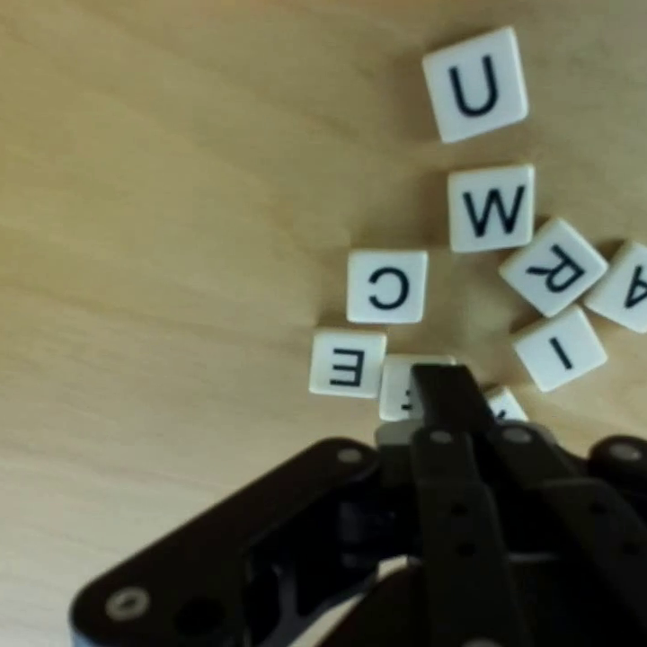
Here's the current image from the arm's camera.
(1) To grasp the tile at (475,82), what opening width is needed? Use metres.
Solution: Roughly 0.019m.
